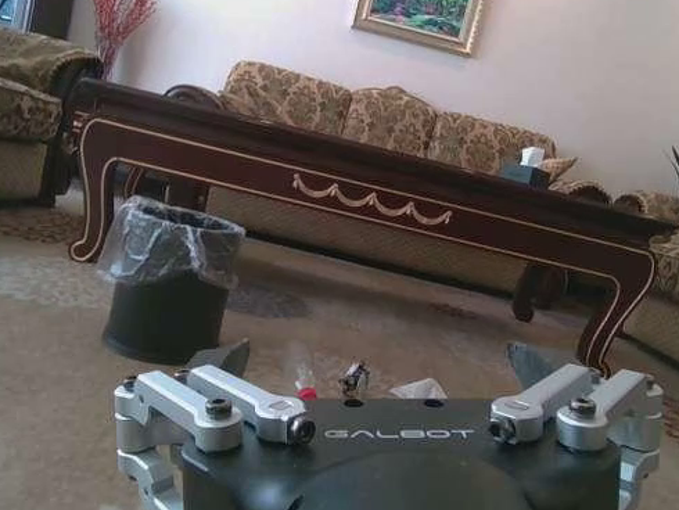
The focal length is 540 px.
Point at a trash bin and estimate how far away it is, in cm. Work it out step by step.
Position in the image: (168, 257)
Opposite edges: (98, 267), (226, 301)
Span in the image = sqrt((226 - 98)**2 + (301 - 267)**2) = 132 px
Real span ~ 24.5 cm
Distance = focal length * real span / span in the image = 540 * 24.5 / 132 = 100.2 cm
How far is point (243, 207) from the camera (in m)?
2.646
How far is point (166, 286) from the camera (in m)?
0.965
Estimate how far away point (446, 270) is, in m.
2.676
